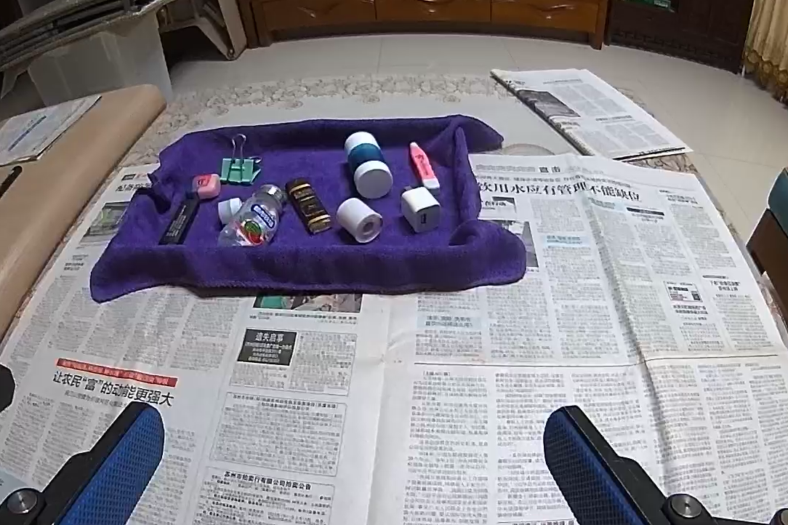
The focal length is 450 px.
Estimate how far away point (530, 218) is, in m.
0.41
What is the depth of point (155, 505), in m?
0.26
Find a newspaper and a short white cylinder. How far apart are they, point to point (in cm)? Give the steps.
Newspaper: pixel (601, 122), depth ~ 52.0 cm
Short white cylinder: pixel (359, 220), depth ~ 37.7 cm
Difference across the image ~ 37.2 cm
Depth difference = 52.0 - 37.7 = 14.3 cm
Straight-line distance = sqrt(difference across the image**2 + depth difference**2) = sqrt(37.2**2 + 14.3**2) = 39.9 cm
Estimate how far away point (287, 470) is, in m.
0.27
